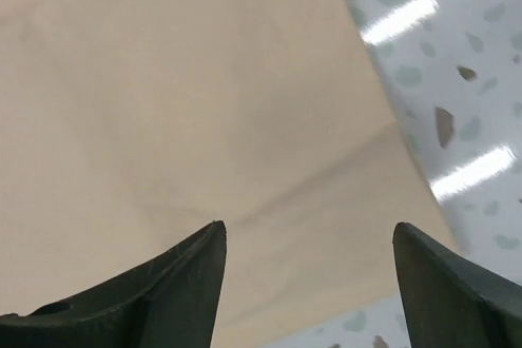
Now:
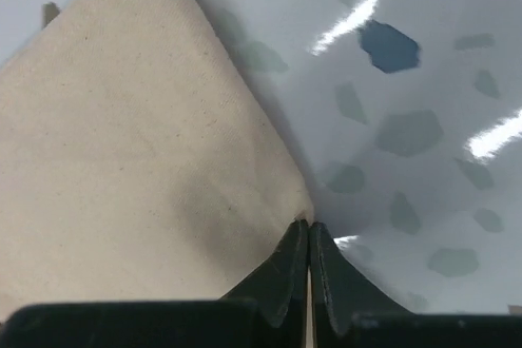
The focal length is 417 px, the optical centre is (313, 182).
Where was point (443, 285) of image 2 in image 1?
[400, 91]
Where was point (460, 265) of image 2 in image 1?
[411, 78]
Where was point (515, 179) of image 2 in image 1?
[442, 25]
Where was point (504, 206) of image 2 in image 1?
[436, 41]
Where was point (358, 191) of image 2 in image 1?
[361, 26]
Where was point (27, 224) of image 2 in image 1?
[150, 29]
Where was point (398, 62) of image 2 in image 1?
out of view
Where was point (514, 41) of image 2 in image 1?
out of view
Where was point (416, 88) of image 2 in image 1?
out of view
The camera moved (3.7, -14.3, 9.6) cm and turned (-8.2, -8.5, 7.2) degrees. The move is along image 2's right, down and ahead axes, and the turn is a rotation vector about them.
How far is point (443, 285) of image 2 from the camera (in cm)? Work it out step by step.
Same point in image 1: (400, 91)
Lens distortion: small
Without the rotation = (400, 91) rotated by (8.2, 8.5, -7.2) degrees = (455, 5)
Shift in y = 5 − 285 = -280 px
Pixels from centre = 5 − 182 = -177 px
Depth = (focal length × move down − pixels from centre × move ahead) / shift = (417 × (-14.3) − (-177) × 9.6) / (-280) = (-5963.1 − (-1699.2)) / (-280) = -4263.9 / (-280) = 15.2 cm
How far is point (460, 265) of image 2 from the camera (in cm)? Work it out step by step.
Same point in image 1: (411, 78)
Lens distortion: small
Without the rotation = (411, 78) rotated by (8.2, 8.5, -7.2) degrees = (467, -12)
Shift in y = -12 − 265 = -277 px
Pixels from centre = -12 − 182 = -194 px
Depth = (focal length × move down − pixels from centre × move ahead) / shift = (417 × (-14.3) − (-194) × 9.6) / (-277) = (-5963.1 − (-1862.4)) / (-277) = -4100.7 / (-277) = 14.8 cm
